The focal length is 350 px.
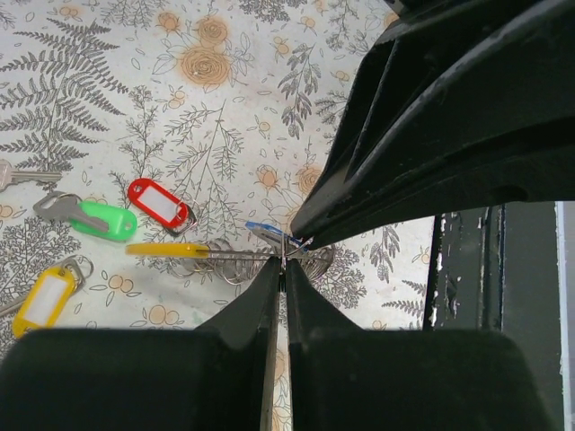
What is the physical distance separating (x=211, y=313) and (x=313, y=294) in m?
0.162

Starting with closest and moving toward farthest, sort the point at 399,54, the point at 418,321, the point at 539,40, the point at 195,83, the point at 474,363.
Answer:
1. the point at 474,363
2. the point at 539,40
3. the point at 399,54
4. the point at 418,321
5. the point at 195,83

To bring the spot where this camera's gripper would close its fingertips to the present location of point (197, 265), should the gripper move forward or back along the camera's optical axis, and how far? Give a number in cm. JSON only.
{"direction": "forward", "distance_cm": 10.3}

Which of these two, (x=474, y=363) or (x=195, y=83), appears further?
(x=195, y=83)

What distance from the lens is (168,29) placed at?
1.014 feet

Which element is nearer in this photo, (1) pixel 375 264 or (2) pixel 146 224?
(2) pixel 146 224

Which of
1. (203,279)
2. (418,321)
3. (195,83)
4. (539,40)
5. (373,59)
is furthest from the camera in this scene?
(195,83)

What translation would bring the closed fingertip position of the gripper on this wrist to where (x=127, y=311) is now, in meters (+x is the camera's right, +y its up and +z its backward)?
(-0.105, -0.043, -0.084)

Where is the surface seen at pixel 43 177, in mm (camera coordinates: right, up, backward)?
(-176, 30, -247)

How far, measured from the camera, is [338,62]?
33.9cm

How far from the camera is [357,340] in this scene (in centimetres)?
3.4

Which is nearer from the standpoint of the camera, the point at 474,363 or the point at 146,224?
the point at 474,363

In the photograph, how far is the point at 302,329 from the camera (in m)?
0.074

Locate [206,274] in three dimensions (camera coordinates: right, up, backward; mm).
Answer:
(-60, -39, -252)

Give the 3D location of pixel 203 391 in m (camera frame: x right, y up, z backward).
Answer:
(-0.008, -0.017, -0.033)

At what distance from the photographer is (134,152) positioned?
0.268 metres

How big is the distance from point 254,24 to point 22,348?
1.176ft

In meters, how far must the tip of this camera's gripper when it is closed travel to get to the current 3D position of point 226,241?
0.121

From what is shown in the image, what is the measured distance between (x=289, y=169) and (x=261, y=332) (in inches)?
9.03

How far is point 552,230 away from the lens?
328 mm

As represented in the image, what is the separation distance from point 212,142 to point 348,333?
27.0 centimetres

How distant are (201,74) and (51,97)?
0.117m

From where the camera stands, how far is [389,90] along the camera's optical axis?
0.115 metres

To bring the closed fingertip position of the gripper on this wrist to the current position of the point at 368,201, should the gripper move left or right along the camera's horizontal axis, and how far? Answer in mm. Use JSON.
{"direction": "right", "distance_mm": 29}

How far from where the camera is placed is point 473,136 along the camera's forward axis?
0.257 feet

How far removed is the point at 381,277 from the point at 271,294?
0.647ft

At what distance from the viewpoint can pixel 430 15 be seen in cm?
9.5
